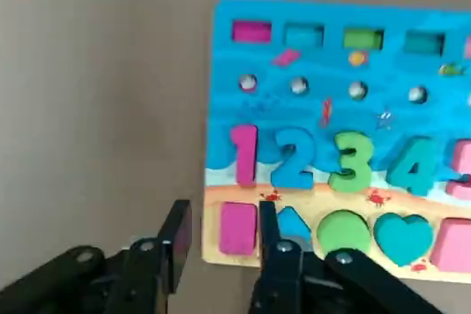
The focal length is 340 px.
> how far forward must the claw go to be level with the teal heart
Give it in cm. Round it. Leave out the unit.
6
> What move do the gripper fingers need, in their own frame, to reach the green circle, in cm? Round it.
right: 7, down: 4, forward: 6
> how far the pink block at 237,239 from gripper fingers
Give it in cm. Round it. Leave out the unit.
7
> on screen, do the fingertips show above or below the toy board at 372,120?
below
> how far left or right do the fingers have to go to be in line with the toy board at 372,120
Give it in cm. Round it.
right: 9
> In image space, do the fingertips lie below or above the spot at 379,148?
below
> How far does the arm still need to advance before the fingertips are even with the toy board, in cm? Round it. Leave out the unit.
6
